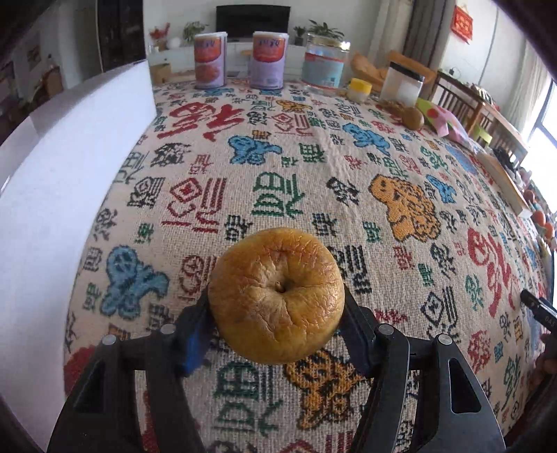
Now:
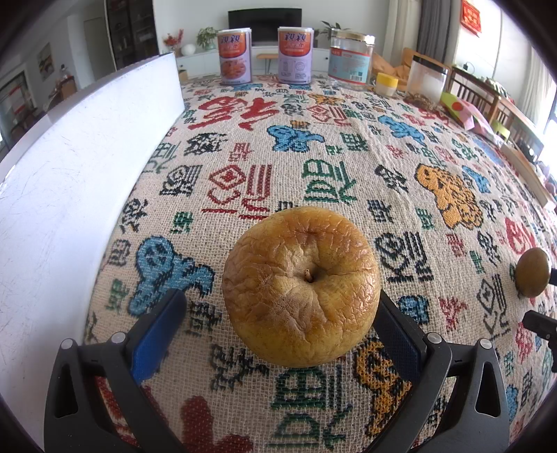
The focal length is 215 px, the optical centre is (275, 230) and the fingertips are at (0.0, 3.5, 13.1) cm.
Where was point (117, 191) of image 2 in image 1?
[91, 200]
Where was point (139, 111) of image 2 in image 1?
[111, 124]
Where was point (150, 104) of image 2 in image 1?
[122, 115]
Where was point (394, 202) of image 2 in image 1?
[340, 216]
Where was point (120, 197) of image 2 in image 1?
[94, 206]
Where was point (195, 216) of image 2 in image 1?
[155, 228]
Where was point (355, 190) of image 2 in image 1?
[302, 204]
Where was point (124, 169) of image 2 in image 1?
[96, 181]
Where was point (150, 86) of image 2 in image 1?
[122, 98]
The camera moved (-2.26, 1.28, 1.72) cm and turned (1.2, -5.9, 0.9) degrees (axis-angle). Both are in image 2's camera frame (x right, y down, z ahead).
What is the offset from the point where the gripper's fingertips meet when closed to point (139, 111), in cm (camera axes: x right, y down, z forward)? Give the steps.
Match in image 1: (111, 124)
Lens distortion: noticeable, but triangulation still works here
Without the rotation = (111, 124) rotated by (-1.2, 5.9, -0.9) degrees = (143, 139)
Disparity in y = 139 − 111 = 28 px
Pixels from centre = 139 − 230 = -91 px
Depth = (focal length × move down − pixels from centre × move ahead) ÷ disparity = (215 × 1.28 − (-91) × 1.72) ÷ 28 = (275.2 − (-156.52)) ÷ 28 = 431.72 ÷ 28 = 15.4 cm
Right of the camera ≈ -13.2 cm
Down from the camera ≈ -11.6 cm
From the fingertips = (right, down, depth) − fingertips = (-13.2, -11.6, 15.4) − (0.0, 3.5, 13.1) = (-13.2, -15.1, 2.3) cm
Between the fingers? no
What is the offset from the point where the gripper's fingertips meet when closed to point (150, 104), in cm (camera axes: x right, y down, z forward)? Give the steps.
Match in image 1: (122, 115)
Lens distortion: noticeable, but triangulation still works here
Without the rotation = (122, 115) rotated by (-1.2, 5.9, -0.9) degrees = (153, 130)
Disparity in y = 130 − 104 = 26 px
Pixels from centre = 130 − 230 = -100 px
Depth = (focal length × move down − pixels from centre × move ahead) ÷ disparity = (215 × 1.28 − (-100) × 1.72) ÷ 26 = (275.2 − (-172)) ÷ 26 = 447.2 ÷ 26 = 17.2 cm
Right of the camera ≈ -13.4 cm
Down from the camera ≈ -13.5 cm
From the fingertips = (right, down, depth) − fingertips = (-13.4, -13.5, 17.2) − (0.0, 3.5, 13.1) = (-13.4, -17.0, 4.1) cm
Between the fingers? no
